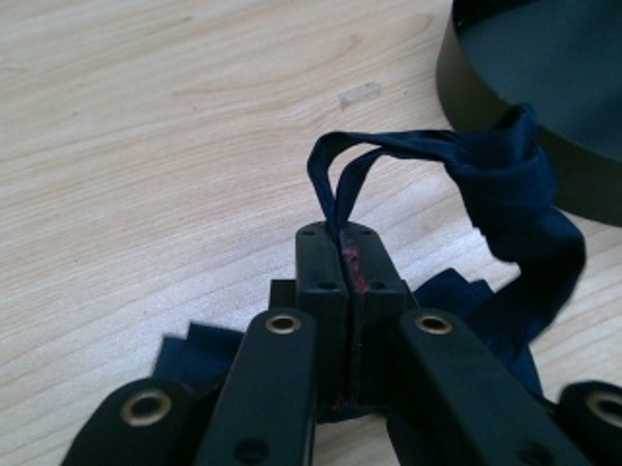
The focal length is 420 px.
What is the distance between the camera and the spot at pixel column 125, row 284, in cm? 15.1 centimeters
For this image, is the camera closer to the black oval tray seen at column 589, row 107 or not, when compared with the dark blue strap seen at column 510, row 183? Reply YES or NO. NO
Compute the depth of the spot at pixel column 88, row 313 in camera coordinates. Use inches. 5.7 inches
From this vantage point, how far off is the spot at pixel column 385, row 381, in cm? 8.2 centimeters
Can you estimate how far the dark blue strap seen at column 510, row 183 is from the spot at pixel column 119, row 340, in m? 0.128 meters
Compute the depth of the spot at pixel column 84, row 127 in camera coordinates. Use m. 0.192 meters
